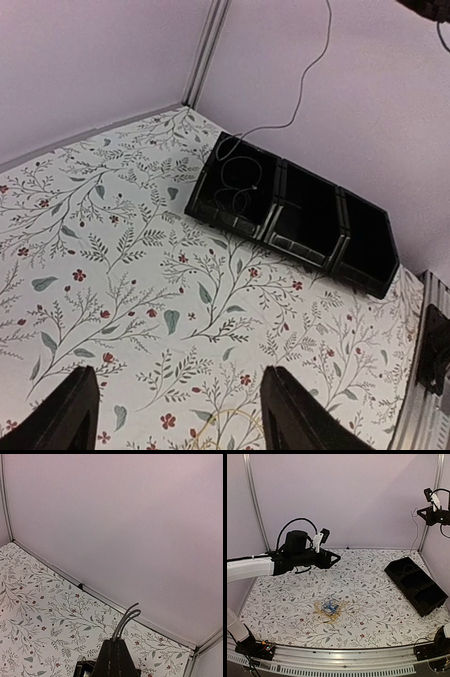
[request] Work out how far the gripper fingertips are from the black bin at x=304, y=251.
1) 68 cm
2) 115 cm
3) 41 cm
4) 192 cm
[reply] 3)
